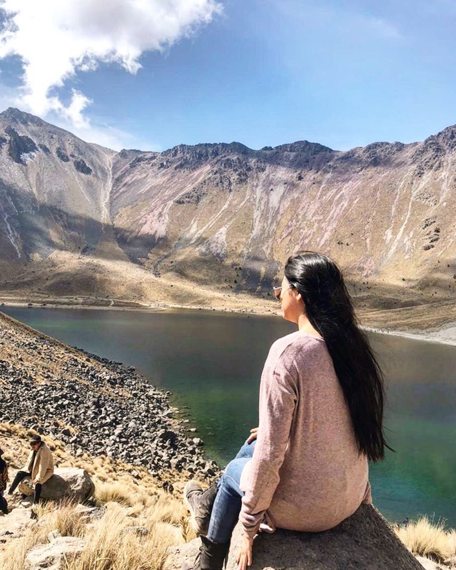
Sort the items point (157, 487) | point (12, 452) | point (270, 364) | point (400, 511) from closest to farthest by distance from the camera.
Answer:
1. point (270, 364)
2. point (12, 452)
3. point (157, 487)
4. point (400, 511)

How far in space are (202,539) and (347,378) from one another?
1.83 m

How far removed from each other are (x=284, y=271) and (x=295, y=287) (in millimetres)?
258

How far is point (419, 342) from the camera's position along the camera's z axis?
225 feet

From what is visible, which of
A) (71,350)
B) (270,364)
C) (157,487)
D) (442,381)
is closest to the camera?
(270,364)

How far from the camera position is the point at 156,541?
486 centimetres

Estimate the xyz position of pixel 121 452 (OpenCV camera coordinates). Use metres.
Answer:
(-4.22, 6.63, 16.06)

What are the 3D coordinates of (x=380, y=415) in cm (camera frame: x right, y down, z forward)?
(115, 99, 306)

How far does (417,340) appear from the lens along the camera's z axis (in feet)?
231

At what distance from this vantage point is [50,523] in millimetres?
4988

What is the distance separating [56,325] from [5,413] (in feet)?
169

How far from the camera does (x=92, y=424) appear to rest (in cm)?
1832

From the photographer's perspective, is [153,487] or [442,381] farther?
[442,381]

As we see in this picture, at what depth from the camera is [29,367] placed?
22922 millimetres

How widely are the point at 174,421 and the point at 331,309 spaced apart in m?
23.1

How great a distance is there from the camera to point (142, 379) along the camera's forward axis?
33413 millimetres

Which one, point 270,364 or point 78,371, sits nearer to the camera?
point 270,364

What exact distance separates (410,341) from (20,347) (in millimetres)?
61920

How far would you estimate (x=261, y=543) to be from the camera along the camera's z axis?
9.96 feet

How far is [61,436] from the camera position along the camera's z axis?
15.5m

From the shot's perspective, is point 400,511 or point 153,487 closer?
point 153,487

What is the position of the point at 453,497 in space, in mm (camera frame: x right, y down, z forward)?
(9805, 9247, 17626)

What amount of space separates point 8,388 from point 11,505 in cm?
1227
